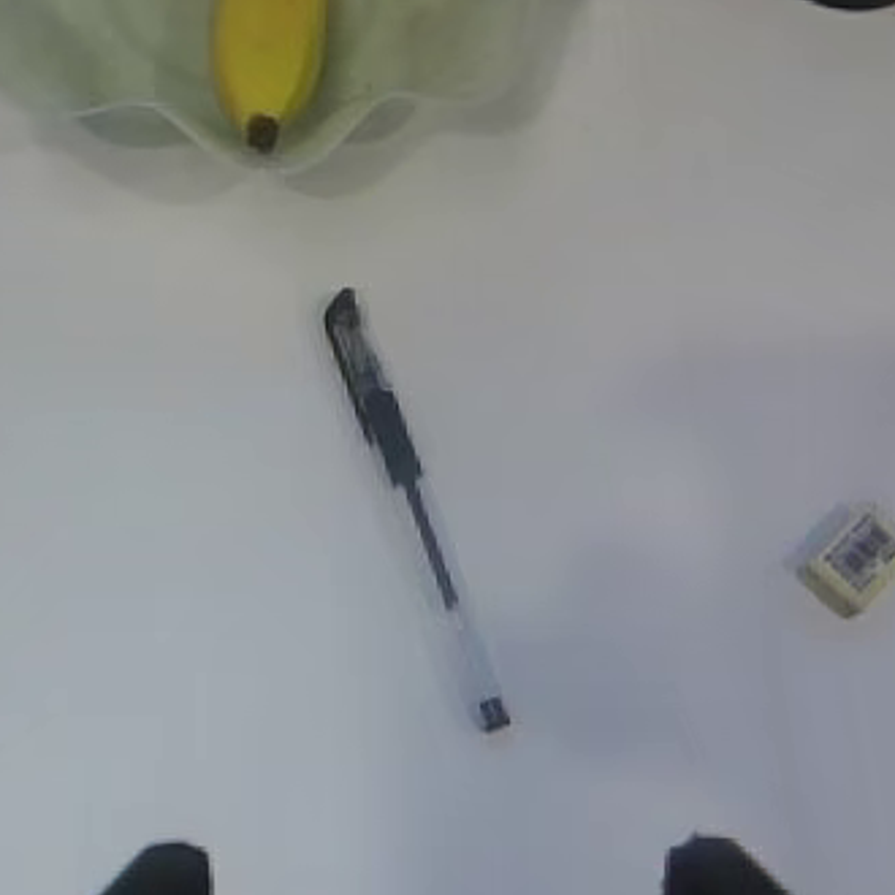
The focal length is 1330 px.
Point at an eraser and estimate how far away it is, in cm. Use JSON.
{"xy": [855, 554], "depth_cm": 42.5}
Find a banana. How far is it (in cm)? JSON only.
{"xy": [267, 44], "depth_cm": 41.3}
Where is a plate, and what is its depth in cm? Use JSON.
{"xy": [443, 90], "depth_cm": 46.5}
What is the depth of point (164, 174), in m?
0.446
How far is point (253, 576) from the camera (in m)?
0.410
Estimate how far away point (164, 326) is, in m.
0.430
